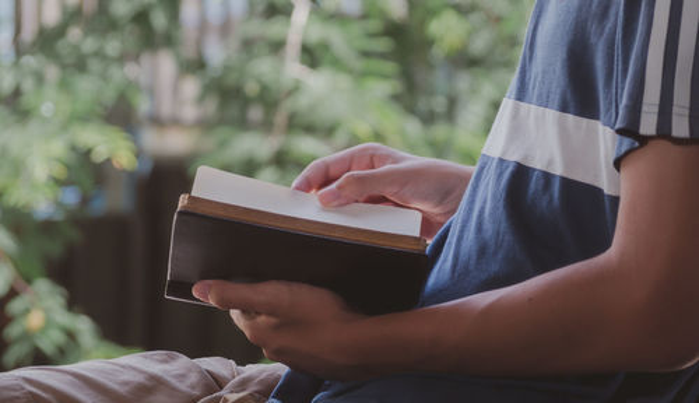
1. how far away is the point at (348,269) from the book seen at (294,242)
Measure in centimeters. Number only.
5.6
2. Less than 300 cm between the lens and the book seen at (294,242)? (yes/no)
Yes.
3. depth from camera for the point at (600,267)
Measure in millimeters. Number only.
1073
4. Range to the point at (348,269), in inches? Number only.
46.1
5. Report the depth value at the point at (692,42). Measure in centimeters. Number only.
104.4
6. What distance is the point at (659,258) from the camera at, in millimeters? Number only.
1041
